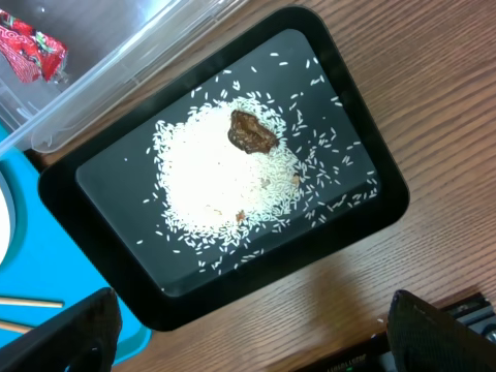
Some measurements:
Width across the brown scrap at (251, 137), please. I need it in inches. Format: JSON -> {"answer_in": 1.0}
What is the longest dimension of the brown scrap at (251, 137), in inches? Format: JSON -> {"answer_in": 1.7}
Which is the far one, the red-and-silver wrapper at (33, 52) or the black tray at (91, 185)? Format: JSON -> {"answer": "black tray"}
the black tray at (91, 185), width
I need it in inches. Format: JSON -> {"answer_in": 7.7}
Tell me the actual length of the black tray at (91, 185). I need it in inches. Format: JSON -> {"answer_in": 11.0}
